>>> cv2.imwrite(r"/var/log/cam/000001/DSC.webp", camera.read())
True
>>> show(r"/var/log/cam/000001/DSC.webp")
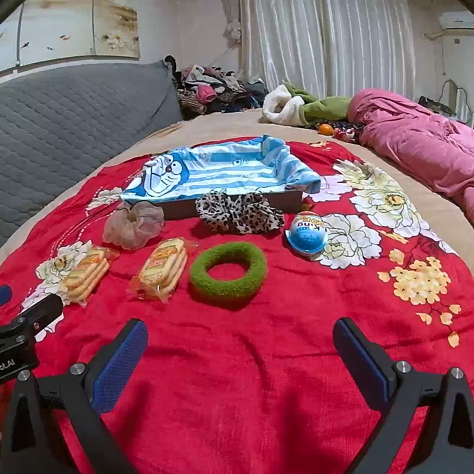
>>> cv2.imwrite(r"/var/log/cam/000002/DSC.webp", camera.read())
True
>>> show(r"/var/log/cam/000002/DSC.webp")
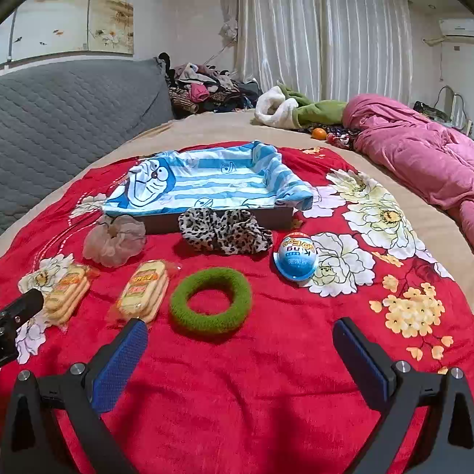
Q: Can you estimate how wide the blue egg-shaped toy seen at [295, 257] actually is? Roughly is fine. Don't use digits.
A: Five centimetres.
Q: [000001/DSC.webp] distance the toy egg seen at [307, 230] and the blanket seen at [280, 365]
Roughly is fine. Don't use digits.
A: Fifteen centimetres.
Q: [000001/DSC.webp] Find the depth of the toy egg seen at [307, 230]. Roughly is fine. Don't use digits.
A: Twenty-five centimetres.
